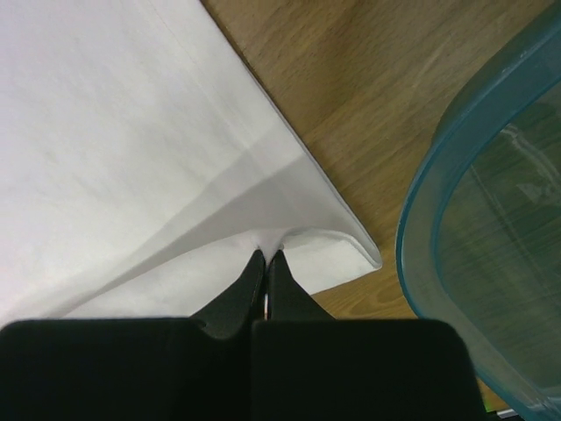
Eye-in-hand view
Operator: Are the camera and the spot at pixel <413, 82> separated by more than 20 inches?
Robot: No
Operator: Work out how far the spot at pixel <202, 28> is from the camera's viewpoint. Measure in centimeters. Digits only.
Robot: 15.3
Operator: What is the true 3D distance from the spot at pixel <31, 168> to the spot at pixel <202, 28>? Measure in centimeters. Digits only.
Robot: 13.8
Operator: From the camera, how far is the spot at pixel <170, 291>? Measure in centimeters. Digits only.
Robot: 26.4
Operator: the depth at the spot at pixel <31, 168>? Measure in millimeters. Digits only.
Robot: 204
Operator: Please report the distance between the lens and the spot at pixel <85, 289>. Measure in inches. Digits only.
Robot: 10.5
